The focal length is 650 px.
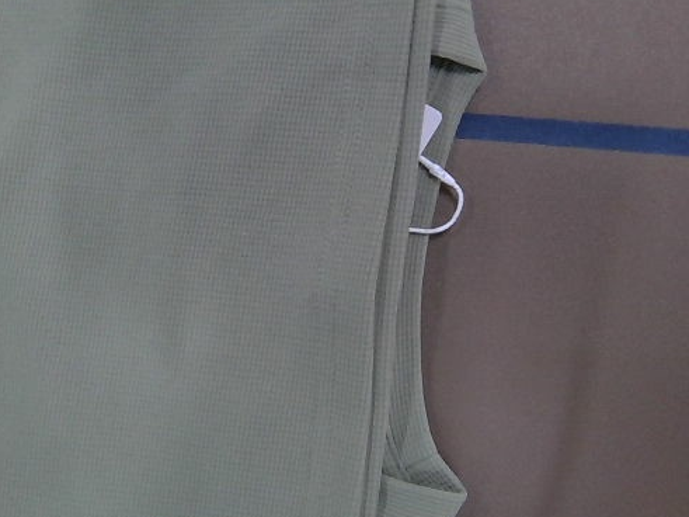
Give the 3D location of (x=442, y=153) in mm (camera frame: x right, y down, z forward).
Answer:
(38, -40, 254)

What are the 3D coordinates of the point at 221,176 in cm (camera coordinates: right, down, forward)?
(-4.9, -3.2, 25.5)

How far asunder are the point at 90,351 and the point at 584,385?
0.194 m

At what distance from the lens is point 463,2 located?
9.97 inches

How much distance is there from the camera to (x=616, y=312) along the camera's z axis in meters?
0.250

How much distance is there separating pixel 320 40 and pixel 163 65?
0.209 ft

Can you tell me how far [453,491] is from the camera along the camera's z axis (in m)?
0.247

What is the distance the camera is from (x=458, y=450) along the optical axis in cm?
25.2

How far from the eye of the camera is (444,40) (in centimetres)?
25.1

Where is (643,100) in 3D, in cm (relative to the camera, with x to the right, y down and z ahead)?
(11.2, -5.9, 25.2)

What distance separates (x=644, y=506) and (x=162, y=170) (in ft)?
0.743

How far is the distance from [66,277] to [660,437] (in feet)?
0.785

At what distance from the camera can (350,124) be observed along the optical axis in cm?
25.3

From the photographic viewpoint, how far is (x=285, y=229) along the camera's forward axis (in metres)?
0.254

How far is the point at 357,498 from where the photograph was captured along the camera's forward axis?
24.7cm

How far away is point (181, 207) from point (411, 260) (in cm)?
9.3

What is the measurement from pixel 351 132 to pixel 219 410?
0.120 m

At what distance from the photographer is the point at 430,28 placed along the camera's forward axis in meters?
0.251
